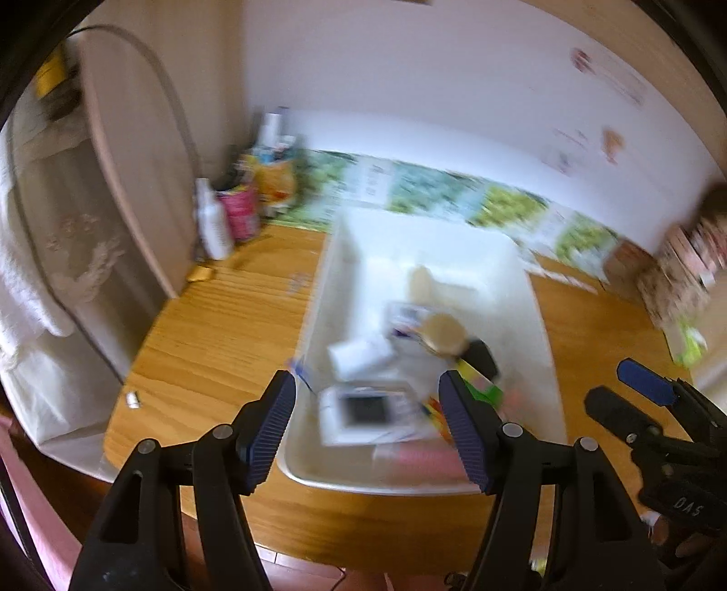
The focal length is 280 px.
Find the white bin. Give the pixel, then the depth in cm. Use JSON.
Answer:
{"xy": [536, 318], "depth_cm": 25.3}

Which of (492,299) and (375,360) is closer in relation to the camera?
(375,360)

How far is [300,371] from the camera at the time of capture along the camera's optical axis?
212 millimetres

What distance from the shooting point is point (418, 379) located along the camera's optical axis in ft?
0.891

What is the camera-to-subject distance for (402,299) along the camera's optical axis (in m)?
0.339

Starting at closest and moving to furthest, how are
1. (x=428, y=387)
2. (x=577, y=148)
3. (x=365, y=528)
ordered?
(x=365, y=528) → (x=428, y=387) → (x=577, y=148)

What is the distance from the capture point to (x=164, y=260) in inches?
11.19

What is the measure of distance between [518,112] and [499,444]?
1.456 ft

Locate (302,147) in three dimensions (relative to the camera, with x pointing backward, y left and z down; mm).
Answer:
(-397, 101, -257)

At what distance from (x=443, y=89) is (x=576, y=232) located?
0.354 m

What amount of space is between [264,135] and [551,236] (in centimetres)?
52.1

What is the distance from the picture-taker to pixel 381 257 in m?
0.375

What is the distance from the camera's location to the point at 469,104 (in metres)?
0.308

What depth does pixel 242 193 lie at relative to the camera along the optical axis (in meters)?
0.332

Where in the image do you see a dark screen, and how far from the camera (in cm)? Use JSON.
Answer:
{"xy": [364, 409], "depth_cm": 23.5}

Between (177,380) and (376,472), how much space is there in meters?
0.226

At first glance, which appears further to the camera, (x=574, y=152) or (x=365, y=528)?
(x=574, y=152)

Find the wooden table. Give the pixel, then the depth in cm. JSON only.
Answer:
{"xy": [205, 328], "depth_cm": 29.0}

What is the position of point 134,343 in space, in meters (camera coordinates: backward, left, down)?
(-0.301, 0.333, 0.056)

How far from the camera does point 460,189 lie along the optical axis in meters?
0.404
